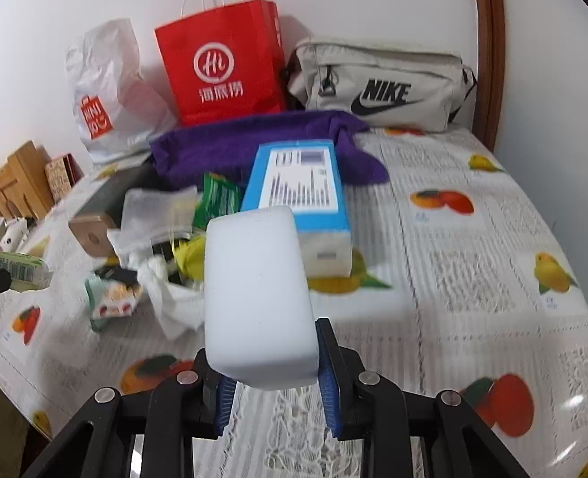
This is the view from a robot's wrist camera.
Q: At what distance from the camera does the surface at (160,233) appear?
A: 22.5 cm
Q: The white sponge block at (256,290) is how far from the camera?
A: 7.7 cm
Q: How far back is the small fruit-print pack at (113,297) relative to the surface at (241,405), as seen by the camera?
A: 5.9 cm
Q: Need depth of the surface at (75,86) from the camera.
A: 38.5 cm
Q: What is the distance between the camera and the surface at (357,59)?
A: 41.8 cm
Q: Would you say the surface at (429,81) or the surface at (458,247) is farther from the camera?
A: The surface at (429,81)
